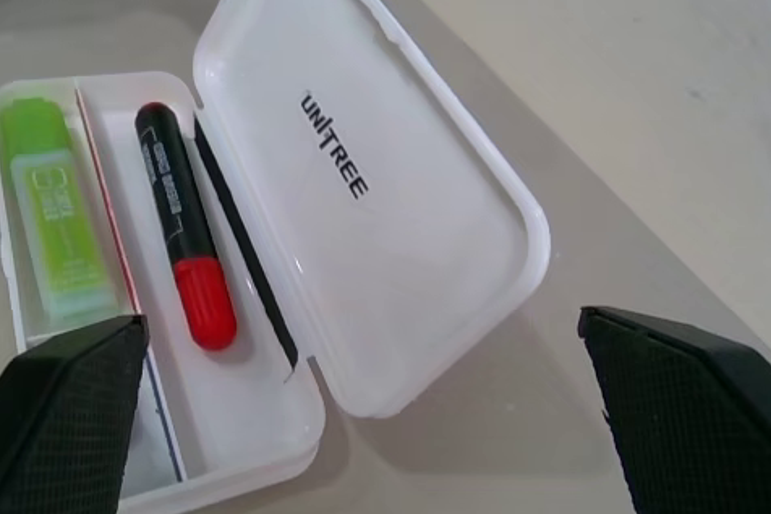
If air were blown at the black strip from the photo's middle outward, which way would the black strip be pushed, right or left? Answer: left
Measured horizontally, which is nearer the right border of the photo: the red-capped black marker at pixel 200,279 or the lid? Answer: the lid
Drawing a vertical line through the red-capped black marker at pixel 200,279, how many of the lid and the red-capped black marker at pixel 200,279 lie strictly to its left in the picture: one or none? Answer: none
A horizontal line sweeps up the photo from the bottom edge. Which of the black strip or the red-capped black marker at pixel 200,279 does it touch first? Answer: the red-capped black marker
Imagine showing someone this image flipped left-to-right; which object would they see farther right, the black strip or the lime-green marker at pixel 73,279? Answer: the lime-green marker
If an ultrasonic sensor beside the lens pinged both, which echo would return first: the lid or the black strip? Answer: the lid
